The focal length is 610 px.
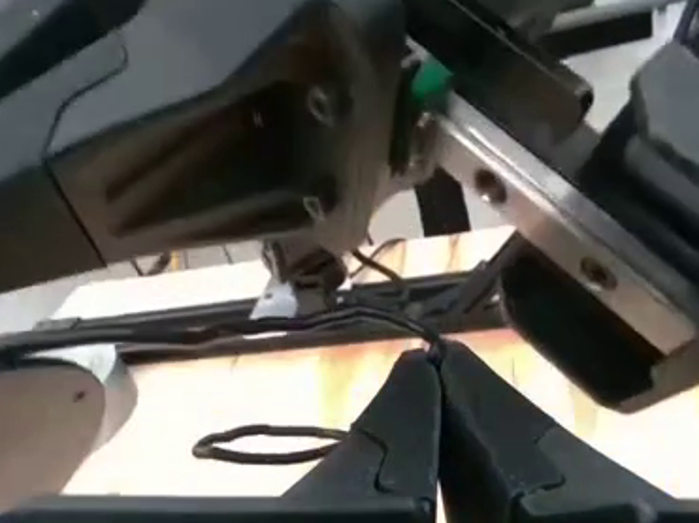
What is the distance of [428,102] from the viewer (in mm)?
86

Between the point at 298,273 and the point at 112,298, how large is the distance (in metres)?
0.338

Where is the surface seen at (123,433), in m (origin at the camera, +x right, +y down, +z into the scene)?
(-0.210, 0.161, 0.578)

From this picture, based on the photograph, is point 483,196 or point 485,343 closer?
point 483,196

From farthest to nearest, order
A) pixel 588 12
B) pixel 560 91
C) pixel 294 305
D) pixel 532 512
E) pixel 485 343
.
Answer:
pixel 588 12 > pixel 294 305 > pixel 485 343 > pixel 560 91 > pixel 532 512

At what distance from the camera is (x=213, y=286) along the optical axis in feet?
2.486

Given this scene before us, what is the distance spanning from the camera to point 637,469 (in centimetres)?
39.8

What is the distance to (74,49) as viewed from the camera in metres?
0.086

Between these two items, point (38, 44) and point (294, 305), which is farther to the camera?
point (294, 305)

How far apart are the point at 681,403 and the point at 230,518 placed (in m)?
0.481

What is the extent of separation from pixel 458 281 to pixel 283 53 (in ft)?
1.782

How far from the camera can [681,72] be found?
63 mm

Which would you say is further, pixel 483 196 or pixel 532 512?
pixel 483 196

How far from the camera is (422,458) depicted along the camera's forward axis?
6.4 centimetres

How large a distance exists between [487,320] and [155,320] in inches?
14.84

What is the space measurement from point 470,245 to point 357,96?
634 millimetres

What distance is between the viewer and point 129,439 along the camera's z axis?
56.8cm

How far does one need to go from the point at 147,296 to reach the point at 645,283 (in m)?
0.764

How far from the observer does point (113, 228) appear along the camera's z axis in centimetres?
8.9

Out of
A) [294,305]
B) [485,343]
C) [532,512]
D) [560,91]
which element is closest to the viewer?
[532,512]

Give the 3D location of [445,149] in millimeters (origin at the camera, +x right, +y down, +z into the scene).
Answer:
(14, -17, 90)

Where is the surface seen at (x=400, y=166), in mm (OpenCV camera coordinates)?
(8, -15, 95)

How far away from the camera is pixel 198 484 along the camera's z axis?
0.499 meters
